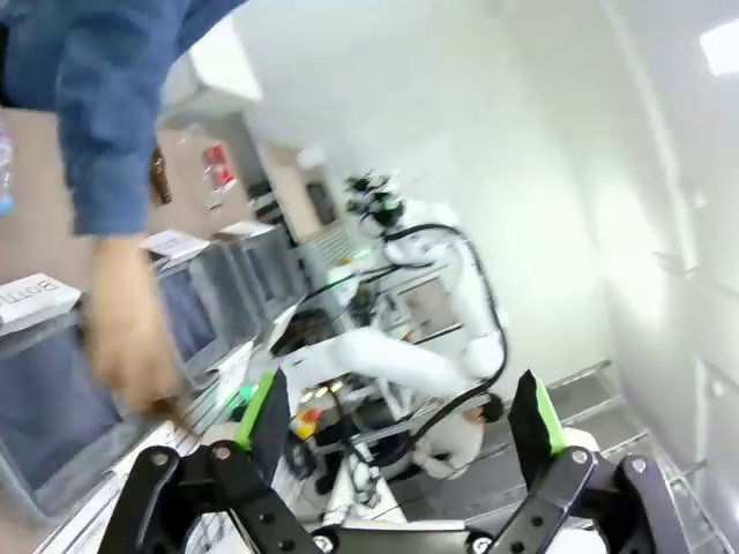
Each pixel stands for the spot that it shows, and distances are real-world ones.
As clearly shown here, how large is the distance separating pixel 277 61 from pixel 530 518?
3286 millimetres

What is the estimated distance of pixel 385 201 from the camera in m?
1.023

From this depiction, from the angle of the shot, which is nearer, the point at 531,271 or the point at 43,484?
the point at 43,484

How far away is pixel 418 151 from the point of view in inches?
116.66

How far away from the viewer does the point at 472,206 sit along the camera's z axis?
3.082m

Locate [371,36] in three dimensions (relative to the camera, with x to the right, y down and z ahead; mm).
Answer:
(-49, -1910, 2627)

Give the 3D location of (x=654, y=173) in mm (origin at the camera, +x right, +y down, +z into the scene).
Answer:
(1570, -711, 1938)

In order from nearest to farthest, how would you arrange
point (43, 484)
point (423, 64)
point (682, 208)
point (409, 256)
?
1. point (43, 484)
2. point (409, 256)
3. point (682, 208)
4. point (423, 64)

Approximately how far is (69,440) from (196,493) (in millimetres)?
514

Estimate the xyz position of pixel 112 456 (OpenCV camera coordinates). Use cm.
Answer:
(-36.9, 22.0, 47.0)

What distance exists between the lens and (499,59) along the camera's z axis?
104.51 inches

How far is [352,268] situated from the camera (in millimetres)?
2278

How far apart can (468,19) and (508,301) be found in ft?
7.436

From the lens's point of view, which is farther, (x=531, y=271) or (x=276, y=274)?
(x=531, y=271)

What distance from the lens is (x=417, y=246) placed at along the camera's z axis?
104.1 cm

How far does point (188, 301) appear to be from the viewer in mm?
774

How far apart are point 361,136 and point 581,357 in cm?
269.3

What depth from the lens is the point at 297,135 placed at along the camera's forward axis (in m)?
2.944

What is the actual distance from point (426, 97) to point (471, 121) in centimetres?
37.8

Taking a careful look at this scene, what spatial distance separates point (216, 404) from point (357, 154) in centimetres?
258.9

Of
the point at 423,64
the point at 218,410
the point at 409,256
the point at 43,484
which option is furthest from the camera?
the point at 423,64

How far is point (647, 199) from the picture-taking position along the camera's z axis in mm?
2098

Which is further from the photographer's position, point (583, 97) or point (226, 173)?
point (583, 97)
